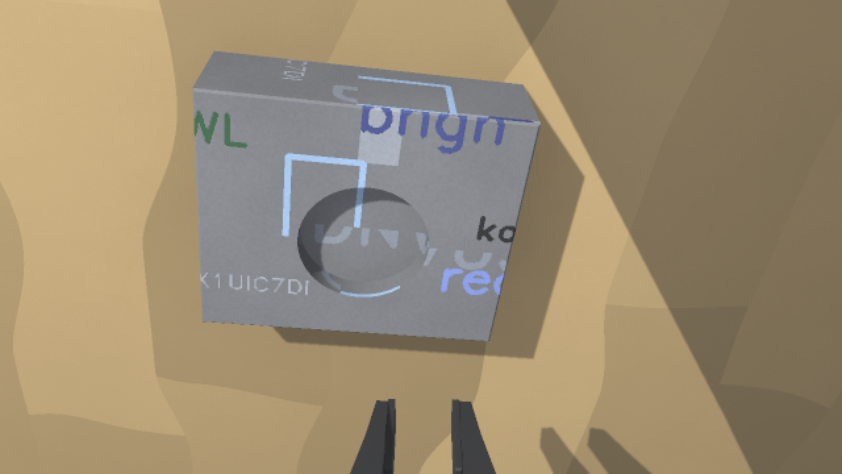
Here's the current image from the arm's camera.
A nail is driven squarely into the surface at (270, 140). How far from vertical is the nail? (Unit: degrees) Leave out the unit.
0
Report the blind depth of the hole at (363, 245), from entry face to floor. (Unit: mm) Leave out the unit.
6
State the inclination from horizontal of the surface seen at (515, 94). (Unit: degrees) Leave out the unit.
90
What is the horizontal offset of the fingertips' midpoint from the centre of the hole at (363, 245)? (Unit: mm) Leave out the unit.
16
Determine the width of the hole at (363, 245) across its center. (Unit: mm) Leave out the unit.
29
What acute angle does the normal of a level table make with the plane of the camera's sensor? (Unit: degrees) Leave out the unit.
57
